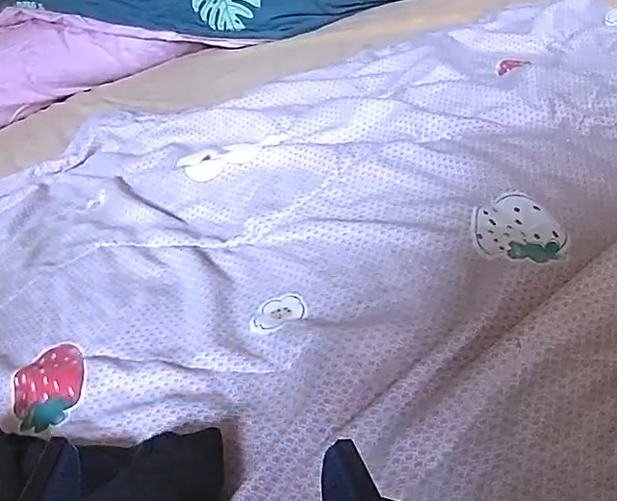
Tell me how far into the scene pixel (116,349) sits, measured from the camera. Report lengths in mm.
Around 341 mm

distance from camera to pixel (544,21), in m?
Around 0.568 m

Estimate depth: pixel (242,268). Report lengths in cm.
Around 37.7 cm

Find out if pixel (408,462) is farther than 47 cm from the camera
No

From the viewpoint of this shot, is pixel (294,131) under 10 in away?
No

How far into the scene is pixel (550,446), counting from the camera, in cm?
Around 21.6 cm

